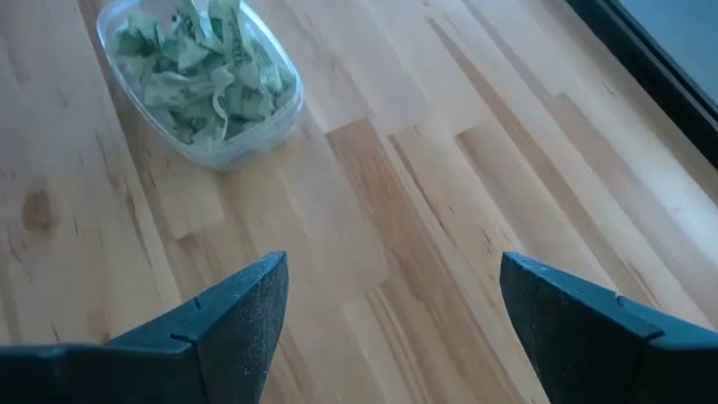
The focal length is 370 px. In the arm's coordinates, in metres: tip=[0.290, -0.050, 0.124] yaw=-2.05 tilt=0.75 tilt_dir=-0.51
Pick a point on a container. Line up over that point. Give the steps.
Container: at (265, 135)
Where the gripper would land: (376, 311)
Error right in the image ≈ -0.072 m
Error up in the image ≈ 0.104 m
Image right, in the arm's axes = (cos(yaw), sin(yaw)) = (cos(-2.05), sin(-2.05)) = (-0.461, -0.887)
Image up, in the arm's axes = (-sin(yaw), cos(yaw)) = (0.887, -0.461)
Move = error right · image right + error up · image up = -0.072 · (-0.461, -0.887) + 0.104 · (0.887, -0.461) = (0.125, 0.016) m
Goal = tip + move = (0.290, -0.050) + (0.125, 0.016) = (0.415, -0.034) m
Length of the move = √(0.125² + 0.016²) = 0.126 m
Lined up before the move (within 0.02 m)? 0.126 ≥ 0.02, so no
